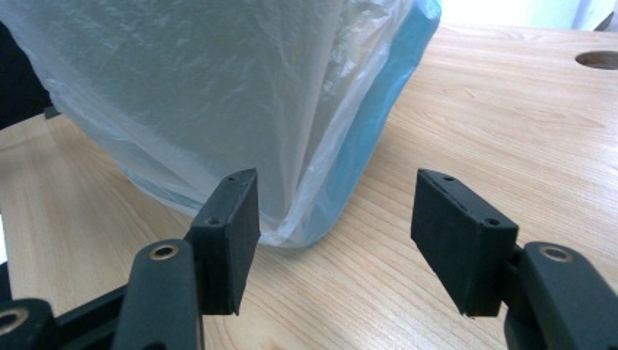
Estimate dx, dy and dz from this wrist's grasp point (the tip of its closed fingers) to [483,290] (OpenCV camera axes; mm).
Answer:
(32, 21, -39)

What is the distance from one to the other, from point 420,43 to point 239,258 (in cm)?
17.4

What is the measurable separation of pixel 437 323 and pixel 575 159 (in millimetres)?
164

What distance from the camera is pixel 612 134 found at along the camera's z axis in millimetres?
234

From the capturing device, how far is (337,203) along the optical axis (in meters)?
0.195

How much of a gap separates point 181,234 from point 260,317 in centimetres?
9.2

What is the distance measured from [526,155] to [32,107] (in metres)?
0.623

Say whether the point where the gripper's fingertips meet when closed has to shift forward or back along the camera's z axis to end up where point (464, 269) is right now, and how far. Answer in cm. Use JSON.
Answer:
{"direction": "back", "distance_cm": 3.7}

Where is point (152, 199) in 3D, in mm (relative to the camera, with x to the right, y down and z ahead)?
(-130, 20, 264)

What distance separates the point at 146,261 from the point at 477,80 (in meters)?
0.357

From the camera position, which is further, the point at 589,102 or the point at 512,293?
the point at 589,102

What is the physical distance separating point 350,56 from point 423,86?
200mm

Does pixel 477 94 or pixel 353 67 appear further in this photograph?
pixel 477 94

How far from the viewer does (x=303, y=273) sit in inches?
7.39

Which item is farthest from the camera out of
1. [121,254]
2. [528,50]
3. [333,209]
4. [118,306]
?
[528,50]

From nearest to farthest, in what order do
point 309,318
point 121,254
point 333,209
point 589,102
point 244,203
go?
point 244,203 → point 309,318 → point 333,209 → point 121,254 → point 589,102

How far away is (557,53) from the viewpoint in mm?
350

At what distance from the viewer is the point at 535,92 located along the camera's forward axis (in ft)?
0.968

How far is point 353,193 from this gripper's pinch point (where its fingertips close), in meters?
0.123

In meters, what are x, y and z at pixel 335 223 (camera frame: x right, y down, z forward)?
(0.019, 0.033, 0.213)

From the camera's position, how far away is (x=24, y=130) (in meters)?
0.430

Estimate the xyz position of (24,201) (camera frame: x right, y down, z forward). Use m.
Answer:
(-0.265, 0.026, 0.293)

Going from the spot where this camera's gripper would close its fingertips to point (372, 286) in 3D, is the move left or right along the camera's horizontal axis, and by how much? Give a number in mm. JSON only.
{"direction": "right", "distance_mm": 27}

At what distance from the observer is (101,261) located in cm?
22.0

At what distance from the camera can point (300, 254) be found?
19.9 centimetres

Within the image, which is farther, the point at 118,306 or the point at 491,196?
the point at 491,196

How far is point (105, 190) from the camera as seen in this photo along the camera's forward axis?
285 mm
